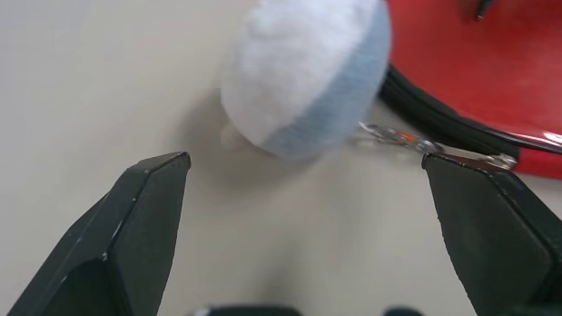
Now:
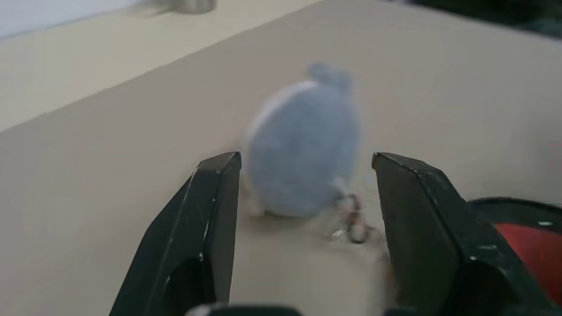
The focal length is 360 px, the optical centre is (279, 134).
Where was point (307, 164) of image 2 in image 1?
moved
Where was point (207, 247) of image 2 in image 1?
on the gripper
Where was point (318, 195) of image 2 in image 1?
moved
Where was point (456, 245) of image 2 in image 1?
on the gripper
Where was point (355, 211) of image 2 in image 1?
moved
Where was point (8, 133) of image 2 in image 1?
out of view
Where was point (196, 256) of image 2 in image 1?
on the gripper
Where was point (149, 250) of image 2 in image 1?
on the gripper
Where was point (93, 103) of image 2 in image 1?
out of view
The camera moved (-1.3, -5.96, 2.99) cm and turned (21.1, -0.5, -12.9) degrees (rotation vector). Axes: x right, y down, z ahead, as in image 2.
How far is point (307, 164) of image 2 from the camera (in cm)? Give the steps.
Match in image 1: it moved, so can't triangulate
Depth by eye: about 22.1 cm
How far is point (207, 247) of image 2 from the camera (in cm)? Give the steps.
Match in image 1: it moves with the camera, so can't triangulate
Depth by eye: about 6.2 cm
